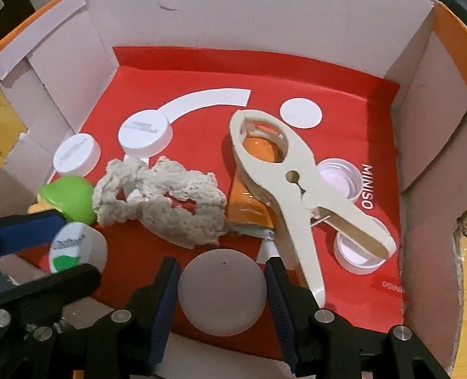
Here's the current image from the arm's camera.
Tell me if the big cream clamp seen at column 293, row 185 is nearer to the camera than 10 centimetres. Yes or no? No
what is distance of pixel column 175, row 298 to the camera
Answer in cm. The depth is 10.1 centimetres.
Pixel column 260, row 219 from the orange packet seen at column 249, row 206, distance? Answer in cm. Around 0.9 centimetres.
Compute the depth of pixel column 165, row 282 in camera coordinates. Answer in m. Its depth is about 0.095 metres.
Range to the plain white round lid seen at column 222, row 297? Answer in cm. Around 10.6 centimetres.
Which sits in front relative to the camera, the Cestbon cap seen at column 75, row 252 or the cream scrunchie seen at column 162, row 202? the Cestbon cap
